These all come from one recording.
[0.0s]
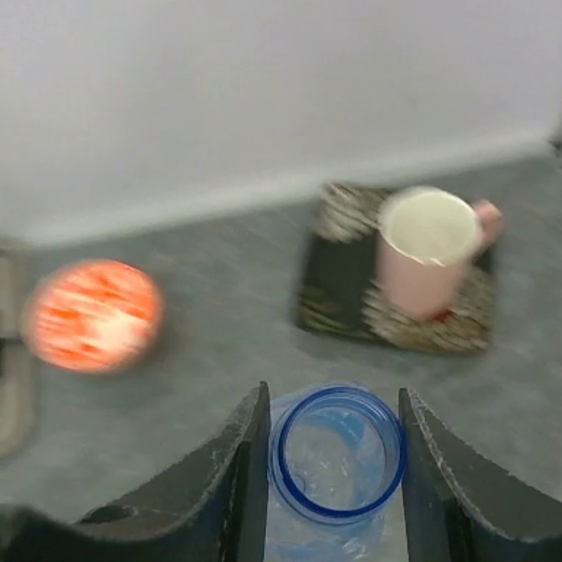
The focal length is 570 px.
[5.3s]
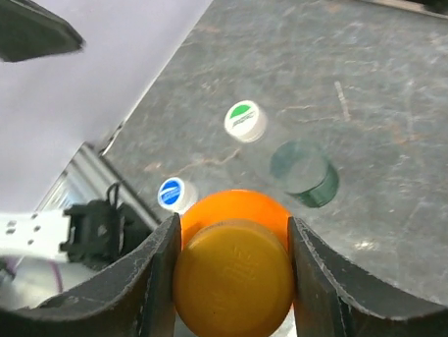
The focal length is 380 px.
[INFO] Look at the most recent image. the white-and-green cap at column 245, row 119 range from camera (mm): 314
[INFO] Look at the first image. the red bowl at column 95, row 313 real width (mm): 124
